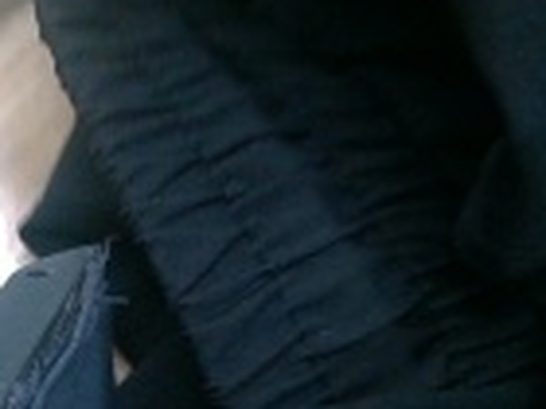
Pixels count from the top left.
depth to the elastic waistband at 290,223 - 11.7 cm
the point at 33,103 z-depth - 12.6 cm
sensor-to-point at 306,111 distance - 12.4 cm
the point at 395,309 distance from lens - 11.4 cm
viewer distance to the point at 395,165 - 12.0 cm
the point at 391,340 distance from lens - 11.3 cm
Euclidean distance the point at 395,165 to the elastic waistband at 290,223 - 1.7 cm
